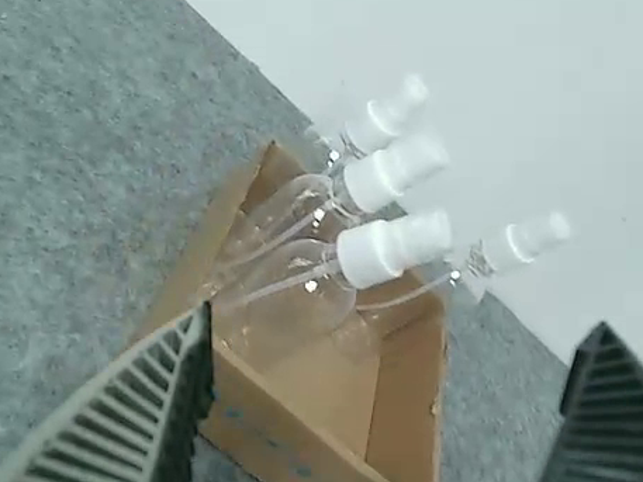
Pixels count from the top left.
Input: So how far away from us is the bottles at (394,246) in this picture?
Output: I'd estimate 24.1 cm.
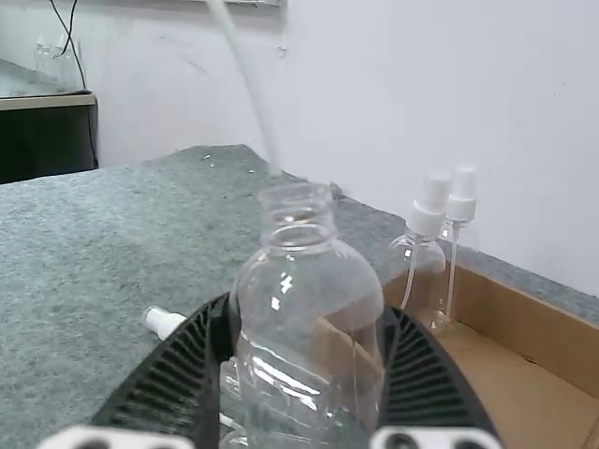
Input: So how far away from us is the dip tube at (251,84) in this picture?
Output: I'd estimate 72.4 cm.
